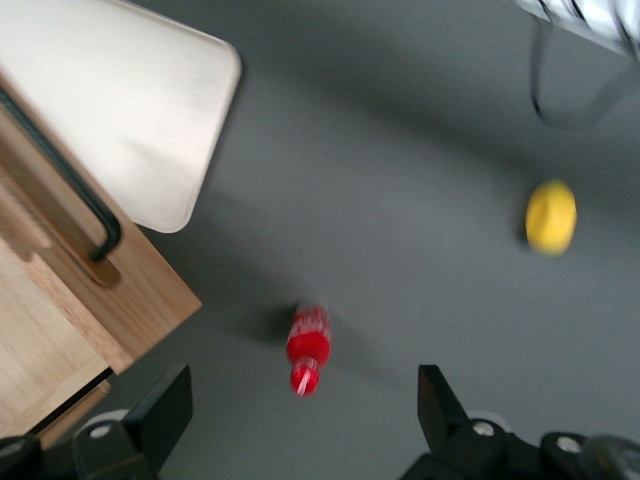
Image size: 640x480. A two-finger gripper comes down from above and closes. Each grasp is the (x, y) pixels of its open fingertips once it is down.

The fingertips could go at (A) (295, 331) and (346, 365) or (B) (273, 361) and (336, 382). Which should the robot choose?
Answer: B

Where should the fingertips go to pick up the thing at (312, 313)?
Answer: [[283, 359], [330, 365]]

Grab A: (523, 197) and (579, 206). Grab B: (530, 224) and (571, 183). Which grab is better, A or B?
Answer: A

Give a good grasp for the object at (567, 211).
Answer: [[519, 207], [576, 233]]

